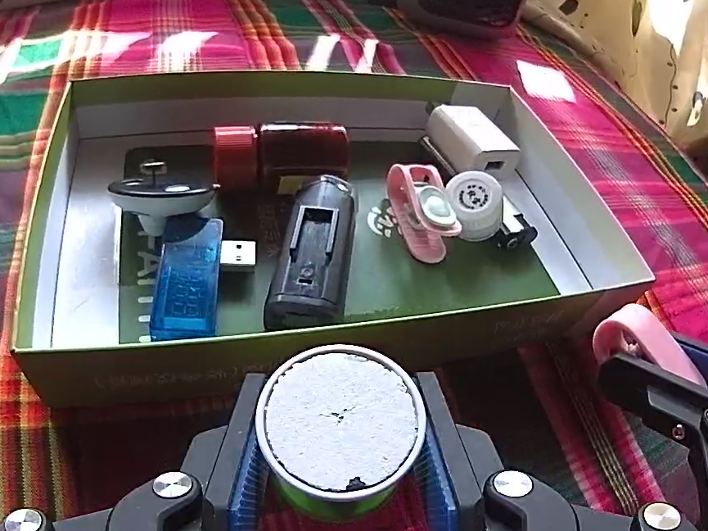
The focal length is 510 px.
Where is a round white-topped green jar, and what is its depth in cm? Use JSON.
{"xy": [335, 431], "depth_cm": 9.5}
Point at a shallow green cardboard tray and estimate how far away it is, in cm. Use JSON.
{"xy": [207, 382], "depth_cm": 14.9}
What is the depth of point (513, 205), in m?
0.244
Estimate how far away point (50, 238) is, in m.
0.169
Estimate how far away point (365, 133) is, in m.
0.267
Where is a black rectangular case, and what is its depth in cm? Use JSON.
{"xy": [309, 251], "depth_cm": 18.0}
